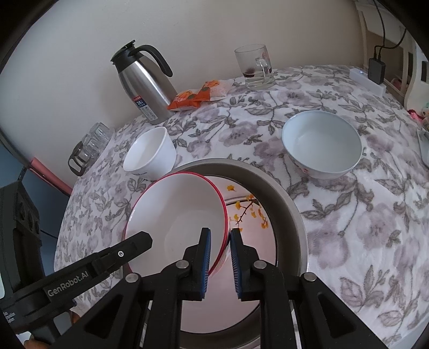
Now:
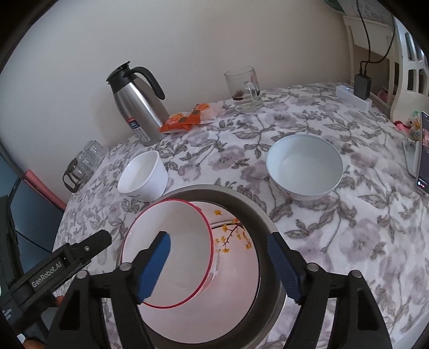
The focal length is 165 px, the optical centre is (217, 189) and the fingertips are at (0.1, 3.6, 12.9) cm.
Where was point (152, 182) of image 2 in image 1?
[159, 159]
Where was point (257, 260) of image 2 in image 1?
[274, 241]
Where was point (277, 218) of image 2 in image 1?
[293, 197]
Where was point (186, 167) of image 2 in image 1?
[196, 143]
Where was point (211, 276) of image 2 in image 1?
[223, 258]
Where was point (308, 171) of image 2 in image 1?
[325, 149]
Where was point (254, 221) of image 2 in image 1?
[272, 198]
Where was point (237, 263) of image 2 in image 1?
[252, 244]
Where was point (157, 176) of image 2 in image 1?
[165, 152]
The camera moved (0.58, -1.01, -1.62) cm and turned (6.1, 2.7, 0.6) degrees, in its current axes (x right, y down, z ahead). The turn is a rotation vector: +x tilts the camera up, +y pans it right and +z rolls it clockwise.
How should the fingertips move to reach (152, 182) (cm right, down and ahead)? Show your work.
Same point in image 1: (159, 159)
Lens distortion: small
Corrected for the turn = (159, 159) rotated by (-6.1, -2.7, -0.6) degrees = (151, 177)
Disparity in y = 177 - 182 = -5 px, too small to triangulate
Depth by eye ≈ 29.7 cm
Right of the camera ≈ -12.3 cm
Down from the camera ≈ -1.3 cm
From the fingertips = (right, down, depth) - fingertips = (-12.3, -1.3, 29.7) - (0.1, 3.6, 12.9) = (-12.4, -4.9, 16.8) cm
Would the fingertips close on that exact spot? no
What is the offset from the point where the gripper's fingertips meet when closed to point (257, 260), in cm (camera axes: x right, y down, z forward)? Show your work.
Same point in image 1: (274, 241)
Lens distortion: too large to triangulate
Depth by eye ≈ 14.9 cm
Right of the camera ≈ 3.9 cm
Down from the camera ≈ 7.1 cm
From the fingertips = (right, down, depth) - fingertips = (3.9, 7.1, 14.9) - (0.1, 3.6, 12.9) = (3.8, 3.5, 2.0) cm
Would the fingertips close on that exact spot? no
